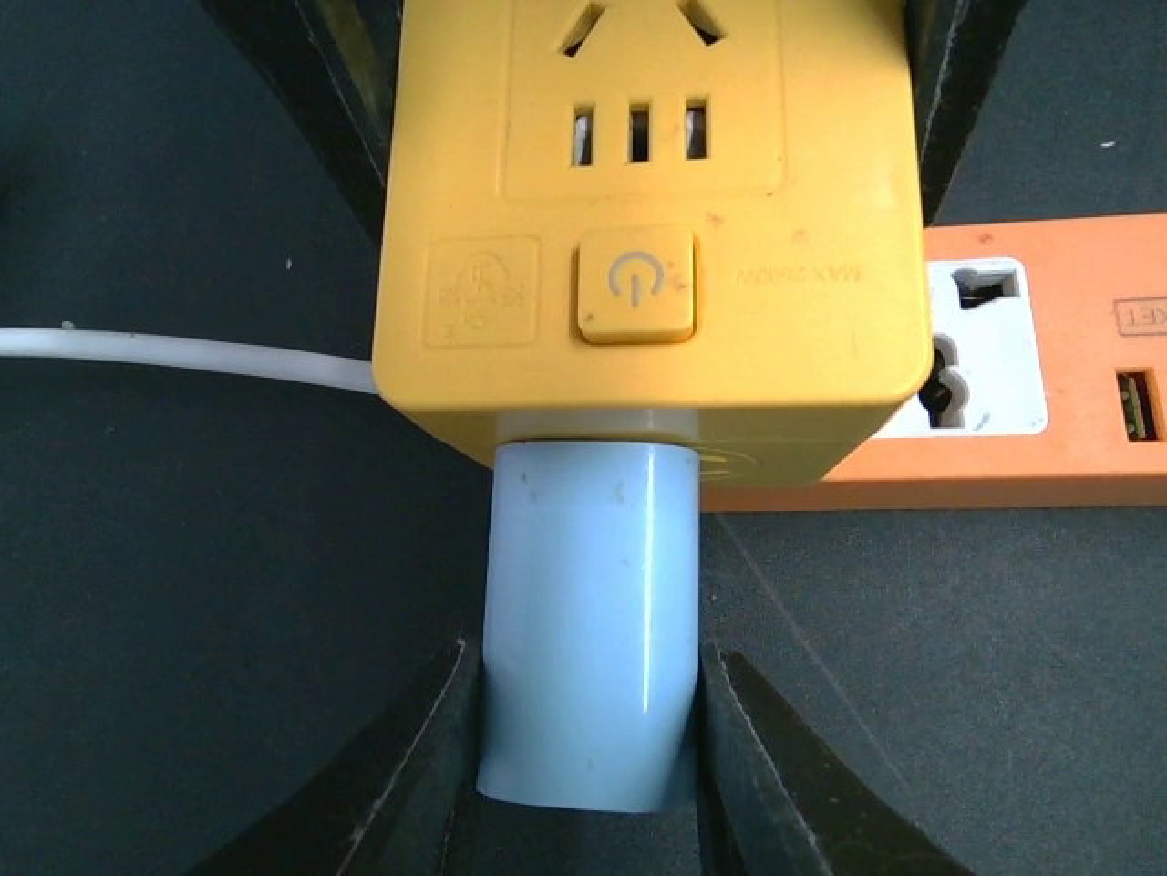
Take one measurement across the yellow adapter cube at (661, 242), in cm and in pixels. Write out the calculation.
True size ≈ 5.8 cm
Edges: (385, 242), (921, 242)
Apparent size = 921 - 385 = 536 px
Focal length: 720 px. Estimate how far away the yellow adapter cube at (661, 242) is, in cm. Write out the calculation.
Depth = focal length · true size / apparent size = 720 · 5.8 / 536 = 7.8 cm
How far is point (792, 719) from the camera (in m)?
0.075
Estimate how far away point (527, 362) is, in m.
0.077
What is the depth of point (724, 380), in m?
0.074
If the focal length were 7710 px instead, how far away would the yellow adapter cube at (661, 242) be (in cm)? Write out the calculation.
Depth = focal length · true size / apparent size = 7710 · 5.8 / 536 = 83.4 cm
